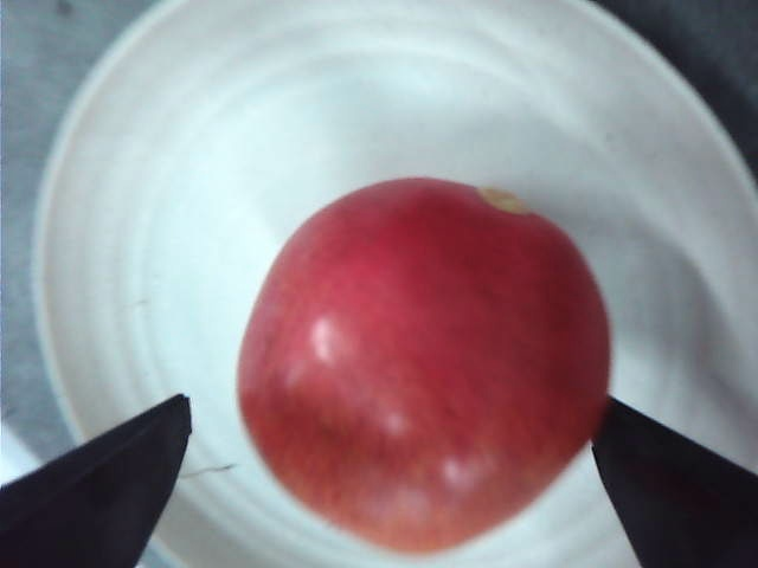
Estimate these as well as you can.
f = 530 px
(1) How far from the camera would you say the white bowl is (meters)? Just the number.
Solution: 0.162
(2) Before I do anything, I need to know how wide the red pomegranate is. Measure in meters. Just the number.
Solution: 0.067
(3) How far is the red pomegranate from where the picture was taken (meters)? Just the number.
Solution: 0.090
